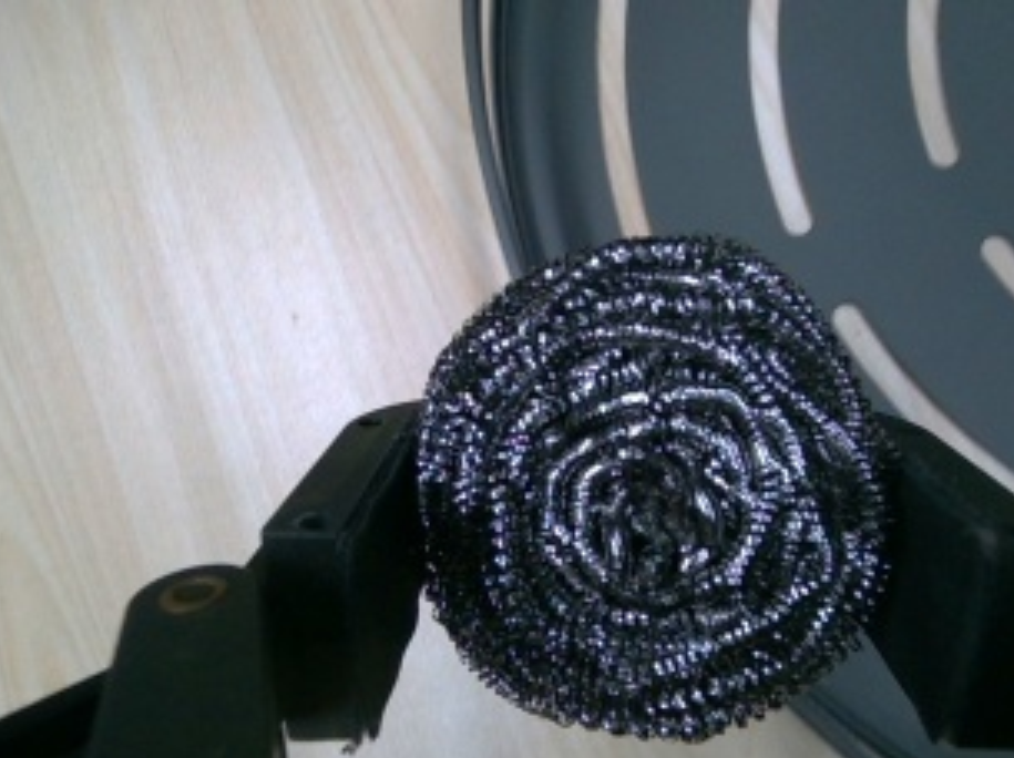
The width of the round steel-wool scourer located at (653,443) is 4.7 cm.
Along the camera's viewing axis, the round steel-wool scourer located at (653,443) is 6.9 cm out.
